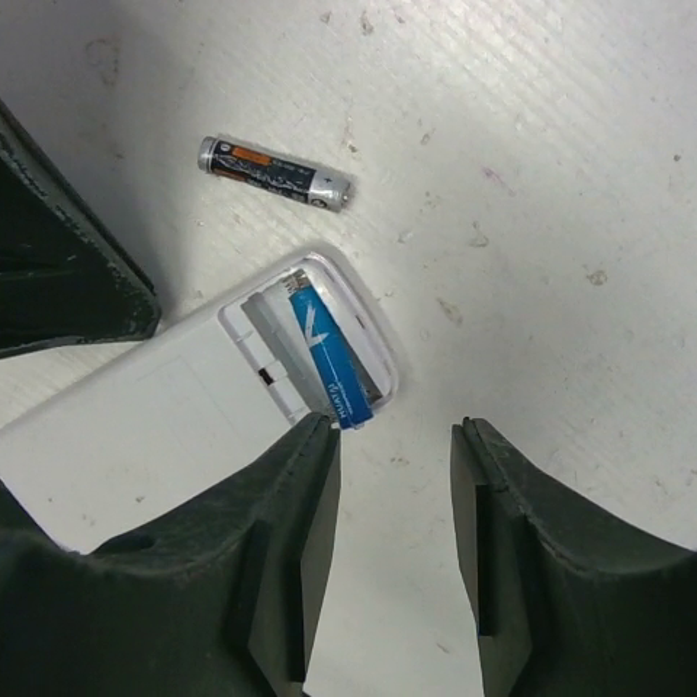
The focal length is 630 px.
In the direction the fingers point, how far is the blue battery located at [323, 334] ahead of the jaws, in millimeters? 42 mm
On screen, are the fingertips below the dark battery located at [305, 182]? Yes
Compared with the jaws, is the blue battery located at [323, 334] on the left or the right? Left
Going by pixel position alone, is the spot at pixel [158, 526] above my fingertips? No
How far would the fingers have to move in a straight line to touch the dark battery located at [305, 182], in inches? 2.9 in
